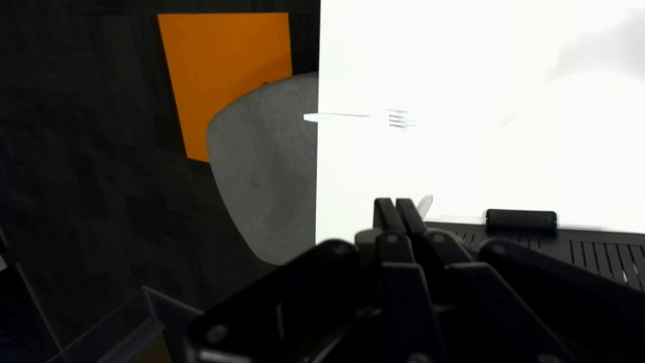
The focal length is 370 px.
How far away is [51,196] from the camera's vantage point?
8.476ft

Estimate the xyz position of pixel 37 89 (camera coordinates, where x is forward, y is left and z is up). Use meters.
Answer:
(2.115, 1.645, 0.532)

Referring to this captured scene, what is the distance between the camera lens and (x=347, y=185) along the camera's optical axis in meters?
0.543

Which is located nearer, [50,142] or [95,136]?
[95,136]

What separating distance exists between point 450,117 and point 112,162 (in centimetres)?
208.9

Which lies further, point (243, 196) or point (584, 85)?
point (243, 196)

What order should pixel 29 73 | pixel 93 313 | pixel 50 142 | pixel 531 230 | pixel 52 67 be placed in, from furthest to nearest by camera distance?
pixel 93 313, pixel 50 142, pixel 29 73, pixel 52 67, pixel 531 230

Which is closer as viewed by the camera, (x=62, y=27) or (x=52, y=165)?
(x=62, y=27)

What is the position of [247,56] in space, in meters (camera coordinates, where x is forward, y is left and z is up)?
(1.331, 0.281, 0.457)

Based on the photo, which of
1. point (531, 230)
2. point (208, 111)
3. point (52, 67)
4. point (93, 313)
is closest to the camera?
point (531, 230)

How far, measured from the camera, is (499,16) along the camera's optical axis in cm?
37.4

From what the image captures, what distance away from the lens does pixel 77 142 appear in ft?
7.018

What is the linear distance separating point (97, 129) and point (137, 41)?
665 mm

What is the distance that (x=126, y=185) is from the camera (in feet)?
6.794

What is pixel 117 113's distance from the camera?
6.059 ft

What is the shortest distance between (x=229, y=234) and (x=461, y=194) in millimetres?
1517

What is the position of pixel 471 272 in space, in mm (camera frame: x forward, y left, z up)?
(100, -40, -24)

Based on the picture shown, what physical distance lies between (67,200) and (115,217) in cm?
51.0

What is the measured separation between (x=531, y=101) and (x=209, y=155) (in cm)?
83.2

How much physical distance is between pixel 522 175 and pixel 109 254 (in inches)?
108.14

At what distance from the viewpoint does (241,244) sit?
180.7cm

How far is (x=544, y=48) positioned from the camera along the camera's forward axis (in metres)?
0.368

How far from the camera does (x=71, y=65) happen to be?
1.867m
